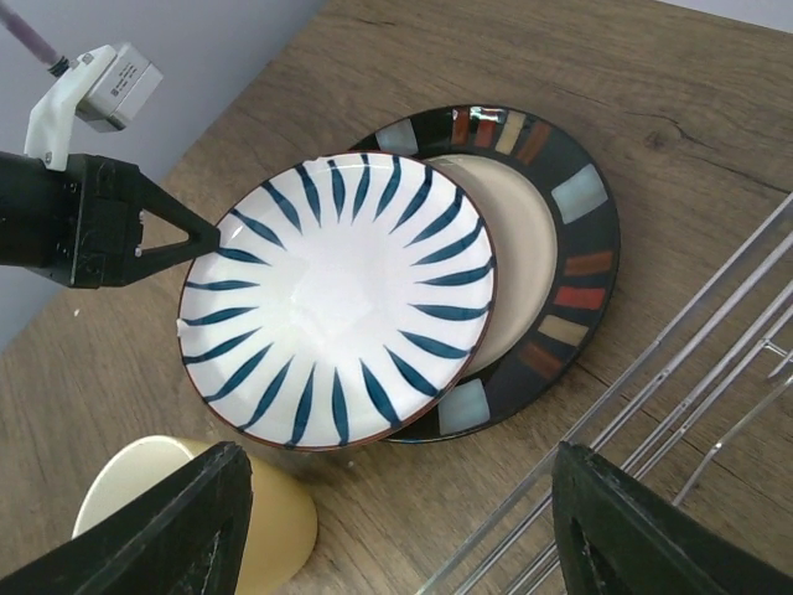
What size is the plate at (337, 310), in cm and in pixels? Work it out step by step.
Actual span ~ 19.7 cm
Edge pixels: (252, 437), (425, 165)
Span in pixels = sqrt((425 - 252)**2 + (437 - 165)**2) = 322 px
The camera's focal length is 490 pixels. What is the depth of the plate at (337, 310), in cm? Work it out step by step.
Distance = focal length * actual span / span in pixels = 490 * 19.7 / 322 = 30.0 cm
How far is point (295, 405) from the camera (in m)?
0.283
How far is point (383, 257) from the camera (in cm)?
31.0
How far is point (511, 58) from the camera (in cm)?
36.0
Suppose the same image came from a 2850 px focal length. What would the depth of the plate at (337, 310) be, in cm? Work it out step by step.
Distance = focal length * actual span / span in pixels = 2850 * 19.7 / 322 = 174.4 cm
